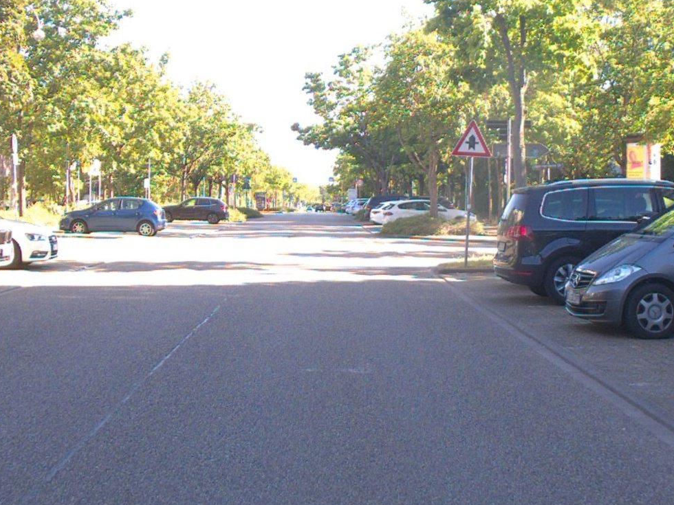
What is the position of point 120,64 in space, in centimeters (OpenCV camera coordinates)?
(-835, -691, 4265)

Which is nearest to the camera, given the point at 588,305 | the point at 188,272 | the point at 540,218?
the point at 588,305

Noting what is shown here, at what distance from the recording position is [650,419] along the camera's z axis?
7.98m

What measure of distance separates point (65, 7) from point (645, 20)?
2469 centimetres

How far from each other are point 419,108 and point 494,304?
29527mm

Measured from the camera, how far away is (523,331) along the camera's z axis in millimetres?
13423

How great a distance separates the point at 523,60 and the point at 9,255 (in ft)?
39.6

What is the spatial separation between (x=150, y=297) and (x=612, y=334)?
294 inches

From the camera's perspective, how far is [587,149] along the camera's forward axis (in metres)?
51.0

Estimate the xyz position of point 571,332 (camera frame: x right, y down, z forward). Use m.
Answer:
(2.73, 0.89, 12.94)

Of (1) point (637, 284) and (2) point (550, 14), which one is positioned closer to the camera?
(1) point (637, 284)

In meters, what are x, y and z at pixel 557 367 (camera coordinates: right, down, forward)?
(2.07, 1.02, 10.49)

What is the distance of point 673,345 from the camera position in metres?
11.7

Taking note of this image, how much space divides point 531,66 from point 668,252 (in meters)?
13.1

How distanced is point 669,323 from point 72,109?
3453cm

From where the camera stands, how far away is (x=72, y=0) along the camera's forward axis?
41639 mm

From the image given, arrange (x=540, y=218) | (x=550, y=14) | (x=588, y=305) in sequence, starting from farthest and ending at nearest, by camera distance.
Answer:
(x=550, y=14)
(x=540, y=218)
(x=588, y=305)

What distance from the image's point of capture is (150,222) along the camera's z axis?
1648 inches

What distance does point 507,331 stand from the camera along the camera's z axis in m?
13.4

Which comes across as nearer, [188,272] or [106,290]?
[106,290]

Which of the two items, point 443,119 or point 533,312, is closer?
point 533,312

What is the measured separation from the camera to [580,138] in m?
51.3

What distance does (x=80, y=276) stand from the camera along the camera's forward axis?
22.0 meters
